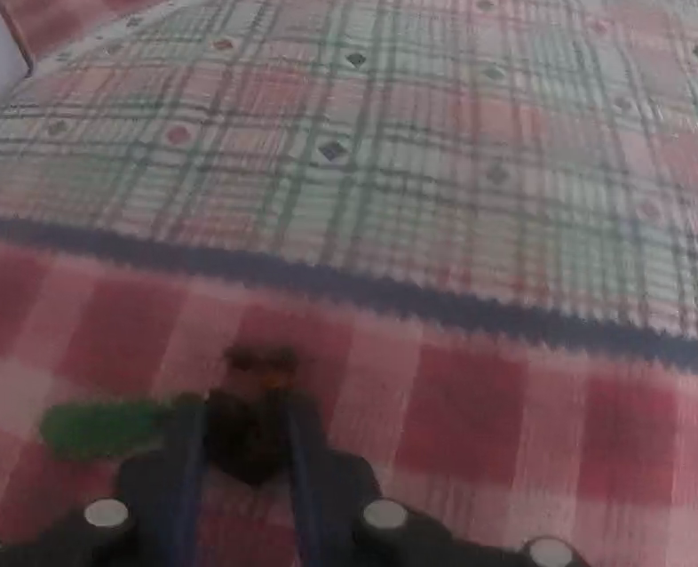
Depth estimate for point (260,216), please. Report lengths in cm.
15.7 cm
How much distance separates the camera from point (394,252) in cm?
15.0 cm
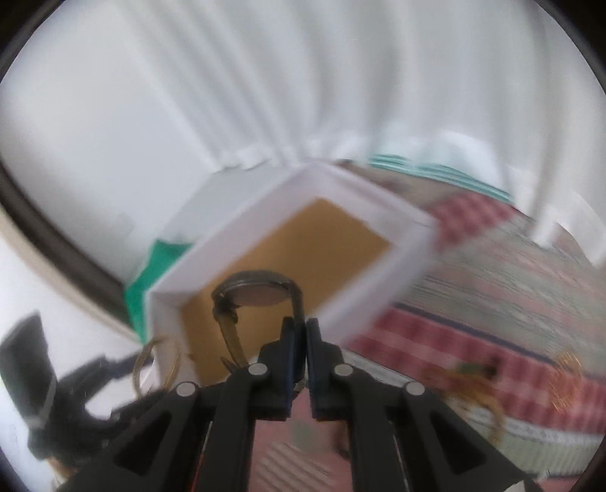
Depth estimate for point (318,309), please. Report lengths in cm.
37.3 cm
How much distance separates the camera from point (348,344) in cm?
32.1 cm
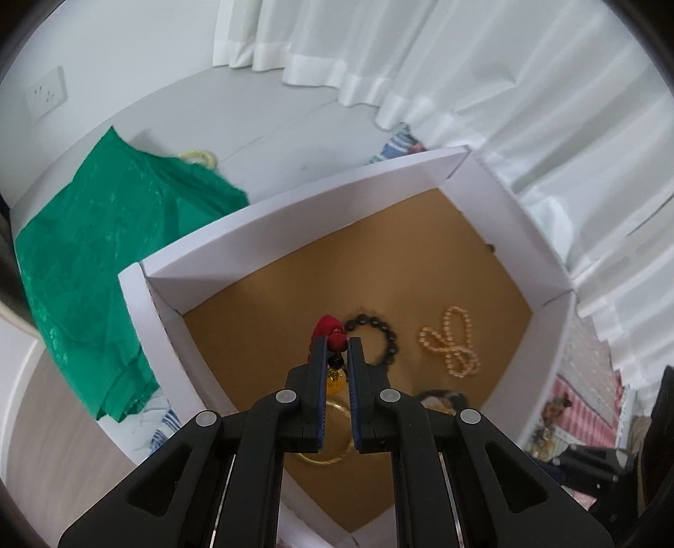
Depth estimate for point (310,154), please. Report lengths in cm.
39.1 cm
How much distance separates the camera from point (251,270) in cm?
25.4 cm
